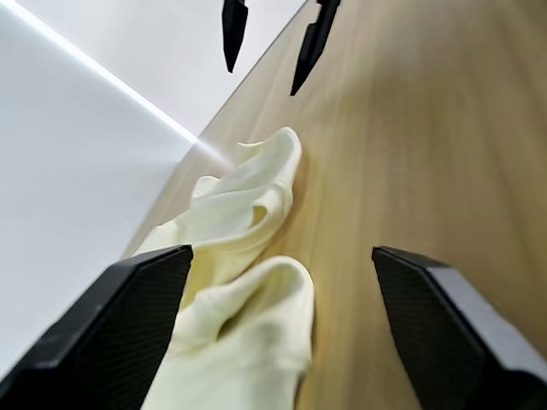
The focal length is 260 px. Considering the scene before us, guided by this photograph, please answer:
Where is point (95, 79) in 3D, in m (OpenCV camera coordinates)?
(-0.563, -0.438, 0.797)

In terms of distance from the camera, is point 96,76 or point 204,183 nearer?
point 204,183

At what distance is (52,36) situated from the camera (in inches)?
29.32

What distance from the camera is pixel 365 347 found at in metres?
0.118

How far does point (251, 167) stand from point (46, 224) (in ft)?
2.017

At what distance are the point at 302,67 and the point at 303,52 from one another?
0.011 meters

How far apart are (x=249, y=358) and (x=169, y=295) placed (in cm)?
9.3

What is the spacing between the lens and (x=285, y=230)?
0.694ft

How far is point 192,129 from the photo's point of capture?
93.3cm

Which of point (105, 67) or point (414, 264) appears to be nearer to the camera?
point (414, 264)

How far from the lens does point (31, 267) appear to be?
0.564 m

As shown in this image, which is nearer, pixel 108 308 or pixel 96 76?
pixel 108 308

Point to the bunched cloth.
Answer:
(249,283)

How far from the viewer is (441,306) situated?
60 mm

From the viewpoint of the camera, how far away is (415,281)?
0.230 feet

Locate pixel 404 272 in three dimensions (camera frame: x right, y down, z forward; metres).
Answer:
(0.037, 0.015, 0.076)

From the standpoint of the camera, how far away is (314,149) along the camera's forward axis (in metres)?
0.247

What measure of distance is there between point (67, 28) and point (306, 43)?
0.903m
